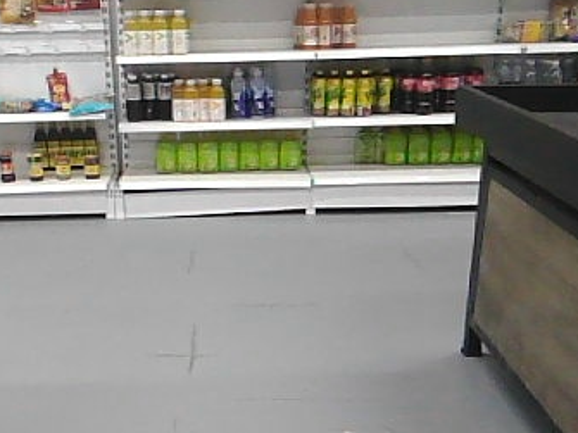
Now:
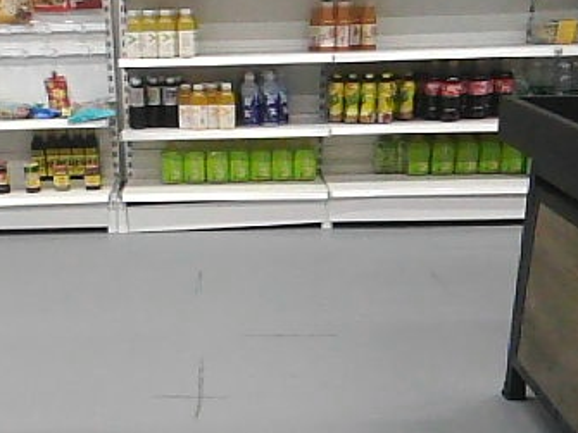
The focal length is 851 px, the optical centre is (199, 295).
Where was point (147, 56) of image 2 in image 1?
[143, 53]
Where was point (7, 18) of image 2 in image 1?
[12, 18]
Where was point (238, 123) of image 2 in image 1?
[228, 116]
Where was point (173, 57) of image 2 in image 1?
[167, 55]
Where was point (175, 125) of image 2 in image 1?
[169, 117]
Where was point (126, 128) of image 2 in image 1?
[123, 121]
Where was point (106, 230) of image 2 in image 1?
[104, 216]
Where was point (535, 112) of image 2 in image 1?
[486, 100]
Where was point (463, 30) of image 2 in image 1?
[437, 29]
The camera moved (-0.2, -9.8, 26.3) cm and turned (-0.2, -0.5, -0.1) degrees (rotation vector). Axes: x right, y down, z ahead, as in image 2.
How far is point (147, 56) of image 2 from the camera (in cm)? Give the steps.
Same point in image 1: (143, 53)
Lens distortion: small
Corrected for the turn = (143, 53) rotated by (0.2, 0.5, 0.1) degrees = (151, 50)
Shift in y = 50 - 56 = -6 px, too small to triangulate
Depth by eye ≈ 353.4 cm
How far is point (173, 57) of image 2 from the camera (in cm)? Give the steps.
Same point in image 1: (167, 55)
Lens distortion: small
Corrected for the turn = (167, 55) rotated by (0.2, 0.5, 0.1) degrees = (175, 52)
Shift in y = 52 - 57 = -5 px, too small to triangulate
Depth by eye ≈ 353.2 cm
